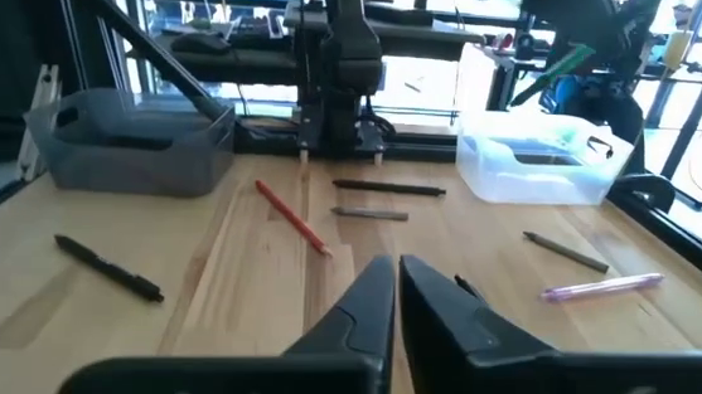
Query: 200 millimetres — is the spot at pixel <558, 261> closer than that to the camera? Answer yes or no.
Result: No.
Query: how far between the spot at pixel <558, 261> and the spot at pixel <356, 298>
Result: 402 millimetres.
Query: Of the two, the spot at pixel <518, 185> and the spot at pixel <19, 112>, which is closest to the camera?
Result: The spot at pixel <518, 185>.
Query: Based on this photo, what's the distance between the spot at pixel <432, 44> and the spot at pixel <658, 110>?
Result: 3402 millimetres.
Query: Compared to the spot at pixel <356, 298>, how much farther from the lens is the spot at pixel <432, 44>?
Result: 916 millimetres.
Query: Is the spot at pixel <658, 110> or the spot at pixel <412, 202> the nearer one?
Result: The spot at pixel <412, 202>.
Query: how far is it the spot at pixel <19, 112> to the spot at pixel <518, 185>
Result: 703 millimetres.
